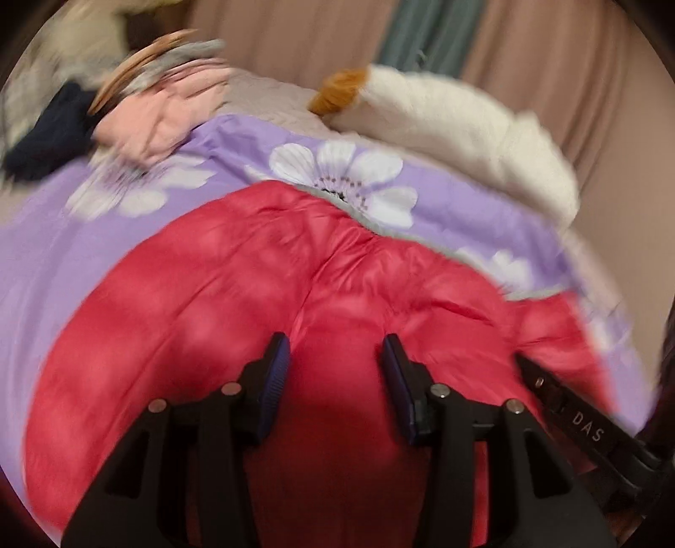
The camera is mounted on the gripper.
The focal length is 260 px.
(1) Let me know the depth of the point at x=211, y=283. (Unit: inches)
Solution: 4.7 inches
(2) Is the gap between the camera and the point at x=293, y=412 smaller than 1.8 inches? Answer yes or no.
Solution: No
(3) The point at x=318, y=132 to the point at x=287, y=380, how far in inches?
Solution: 15.0 inches
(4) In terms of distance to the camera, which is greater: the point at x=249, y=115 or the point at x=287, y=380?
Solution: The point at x=249, y=115
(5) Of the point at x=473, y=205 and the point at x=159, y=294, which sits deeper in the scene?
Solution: The point at x=473, y=205
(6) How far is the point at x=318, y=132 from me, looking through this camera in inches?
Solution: 14.4 inches
